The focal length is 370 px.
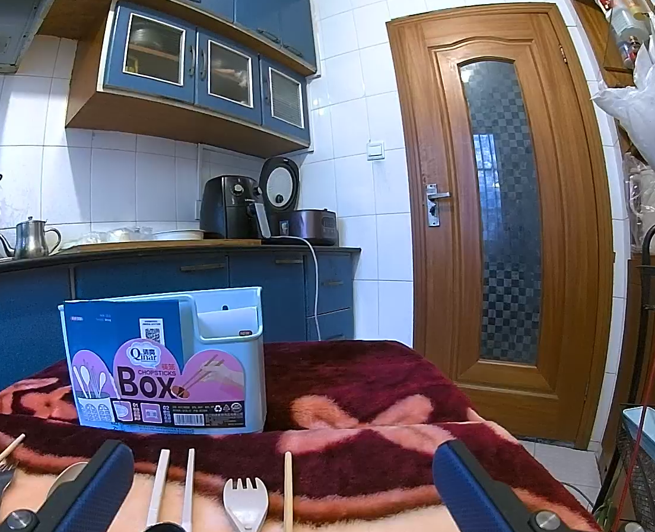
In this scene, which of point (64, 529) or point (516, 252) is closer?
point (64, 529)

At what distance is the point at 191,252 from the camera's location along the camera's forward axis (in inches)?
35.93

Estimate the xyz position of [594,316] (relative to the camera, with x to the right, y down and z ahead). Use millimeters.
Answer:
(1058, 130, 1140)

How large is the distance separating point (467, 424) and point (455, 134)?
141.0cm

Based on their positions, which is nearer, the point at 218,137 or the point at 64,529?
the point at 64,529

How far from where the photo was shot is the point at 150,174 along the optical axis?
1.341 meters

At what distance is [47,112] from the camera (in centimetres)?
94.5

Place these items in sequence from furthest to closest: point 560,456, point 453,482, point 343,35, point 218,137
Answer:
point 343,35, point 218,137, point 560,456, point 453,482

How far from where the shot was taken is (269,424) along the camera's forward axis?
316 millimetres

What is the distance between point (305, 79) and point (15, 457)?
6.483 ft

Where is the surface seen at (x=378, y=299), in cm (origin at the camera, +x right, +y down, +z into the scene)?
(23.4, 14.7, 164.5)

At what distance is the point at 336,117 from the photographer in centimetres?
172.6

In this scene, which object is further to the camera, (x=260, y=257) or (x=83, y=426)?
(x=260, y=257)

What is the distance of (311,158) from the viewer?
180.3 centimetres

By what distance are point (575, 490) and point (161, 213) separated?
1.915 meters

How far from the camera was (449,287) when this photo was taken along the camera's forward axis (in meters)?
1.454

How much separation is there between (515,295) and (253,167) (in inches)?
54.73

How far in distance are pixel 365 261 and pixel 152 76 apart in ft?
3.881

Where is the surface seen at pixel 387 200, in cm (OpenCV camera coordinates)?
(27.0, -30.2, 161.7)

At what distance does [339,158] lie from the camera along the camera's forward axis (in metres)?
1.727

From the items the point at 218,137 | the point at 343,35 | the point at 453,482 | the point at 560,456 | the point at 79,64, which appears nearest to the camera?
the point at 453,482

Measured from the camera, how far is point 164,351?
0.259 meters

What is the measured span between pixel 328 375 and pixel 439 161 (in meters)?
1.282
